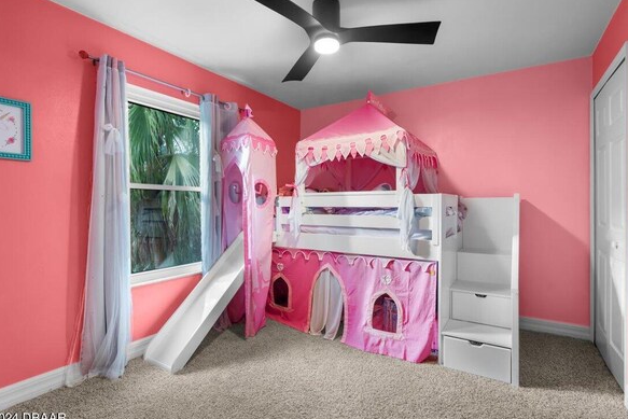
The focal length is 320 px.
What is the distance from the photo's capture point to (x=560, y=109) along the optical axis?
9.82ft

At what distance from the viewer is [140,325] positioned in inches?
108

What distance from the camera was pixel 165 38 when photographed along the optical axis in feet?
8.83

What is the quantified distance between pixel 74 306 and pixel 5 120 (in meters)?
1.29

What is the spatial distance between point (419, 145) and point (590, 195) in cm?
156

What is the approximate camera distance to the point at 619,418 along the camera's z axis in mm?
1793

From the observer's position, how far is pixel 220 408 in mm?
1962

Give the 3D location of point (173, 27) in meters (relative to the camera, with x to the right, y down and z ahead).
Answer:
(-1.08, -1.41, 2.53)

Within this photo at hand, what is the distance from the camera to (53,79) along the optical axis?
2.23 metres

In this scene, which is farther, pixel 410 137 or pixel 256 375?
pixel 410 137

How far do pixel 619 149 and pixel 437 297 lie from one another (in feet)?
5.31

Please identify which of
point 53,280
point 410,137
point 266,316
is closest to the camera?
point 53,280

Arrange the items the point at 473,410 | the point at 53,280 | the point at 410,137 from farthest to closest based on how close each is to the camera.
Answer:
the point at 410,137, the point at 53,280, the point at 473,410

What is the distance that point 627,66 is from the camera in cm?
195

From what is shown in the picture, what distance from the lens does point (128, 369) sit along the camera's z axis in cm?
246

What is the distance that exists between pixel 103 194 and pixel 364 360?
91.0 inches

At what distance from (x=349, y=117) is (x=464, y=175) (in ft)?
4.66

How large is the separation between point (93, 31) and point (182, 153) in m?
1.14

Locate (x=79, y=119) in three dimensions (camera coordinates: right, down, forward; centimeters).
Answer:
(-168, -65, 236)

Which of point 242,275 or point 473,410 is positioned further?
point 242,275

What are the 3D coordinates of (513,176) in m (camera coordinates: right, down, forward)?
(2.02, -0.34, 3.22)

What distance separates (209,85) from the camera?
3.31 m

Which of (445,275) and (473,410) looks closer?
(473,410)
